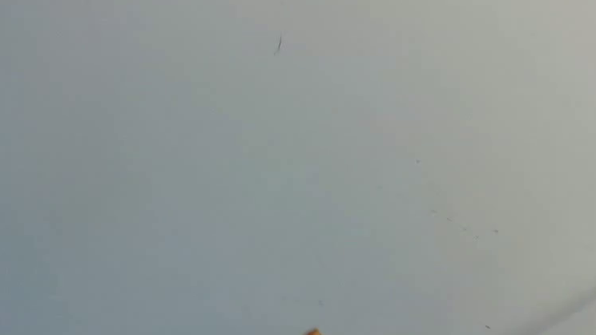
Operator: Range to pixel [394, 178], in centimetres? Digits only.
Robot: 73.1
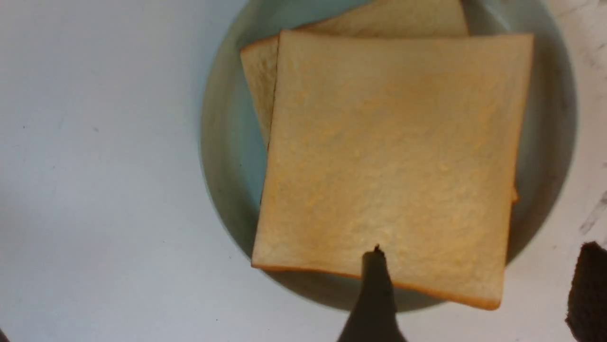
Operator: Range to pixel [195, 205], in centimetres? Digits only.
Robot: 25.8
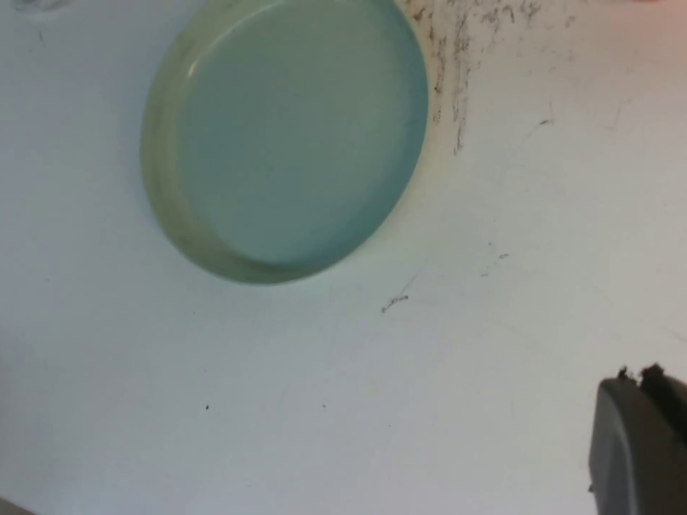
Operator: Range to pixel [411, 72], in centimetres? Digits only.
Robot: 36.1
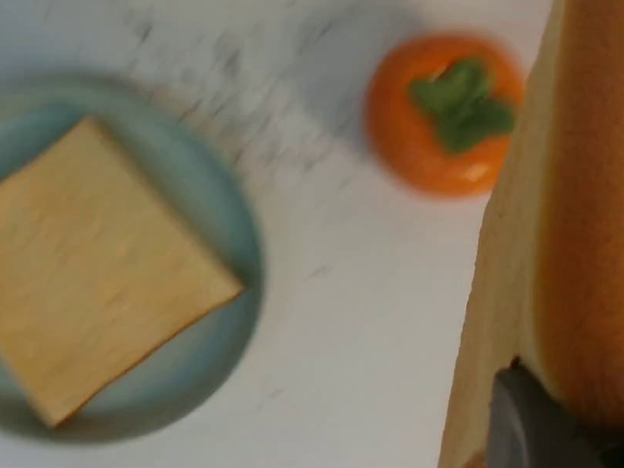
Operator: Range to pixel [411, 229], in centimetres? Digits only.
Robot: 37.3
